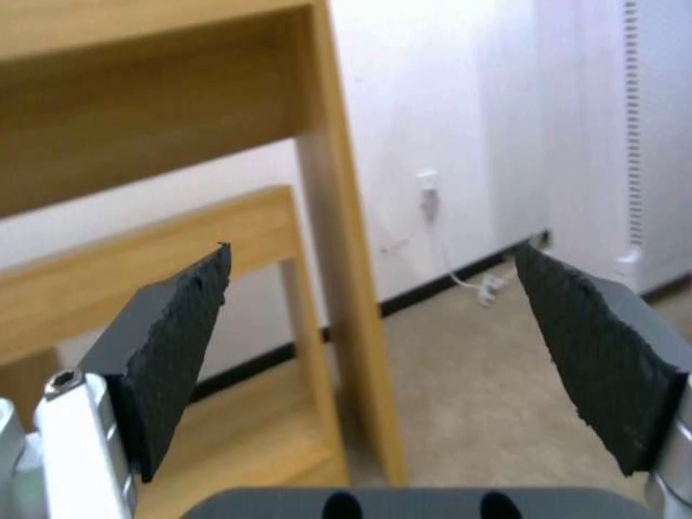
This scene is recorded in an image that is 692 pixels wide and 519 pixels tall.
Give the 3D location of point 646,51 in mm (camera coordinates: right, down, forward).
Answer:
(746, -387, 864)

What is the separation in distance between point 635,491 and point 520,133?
1.188 m

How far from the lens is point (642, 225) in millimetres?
936

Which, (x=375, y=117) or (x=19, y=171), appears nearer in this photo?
(x=19, y=171)

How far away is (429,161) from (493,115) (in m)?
0.328

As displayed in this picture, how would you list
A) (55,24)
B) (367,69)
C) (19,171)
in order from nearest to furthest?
1. (55,24)
2. (19,171)
3. (367,69)

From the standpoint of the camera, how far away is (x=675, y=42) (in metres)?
0.885

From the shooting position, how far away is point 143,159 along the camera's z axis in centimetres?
75.6

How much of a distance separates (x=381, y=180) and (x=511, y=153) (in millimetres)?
605

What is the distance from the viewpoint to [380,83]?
4.321 feet

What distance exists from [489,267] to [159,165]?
1309mm

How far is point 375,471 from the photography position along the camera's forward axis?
71.6cm

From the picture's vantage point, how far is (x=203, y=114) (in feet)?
2.544

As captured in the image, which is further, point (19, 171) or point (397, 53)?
point (397, 53)

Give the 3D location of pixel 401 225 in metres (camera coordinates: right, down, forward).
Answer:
(0.221, -0.099, 1.406)

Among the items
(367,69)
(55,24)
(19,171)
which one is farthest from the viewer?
(367,69)

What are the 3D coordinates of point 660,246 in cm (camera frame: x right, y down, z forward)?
(87.4, -2.5, 96.4)

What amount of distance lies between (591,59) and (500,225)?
0.641m

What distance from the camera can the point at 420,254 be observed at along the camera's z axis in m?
1.442

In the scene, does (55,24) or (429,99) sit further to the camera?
(429,99)

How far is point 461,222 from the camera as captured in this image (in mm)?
1477

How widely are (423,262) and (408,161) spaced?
0.318m

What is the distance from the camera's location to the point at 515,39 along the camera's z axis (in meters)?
1.449
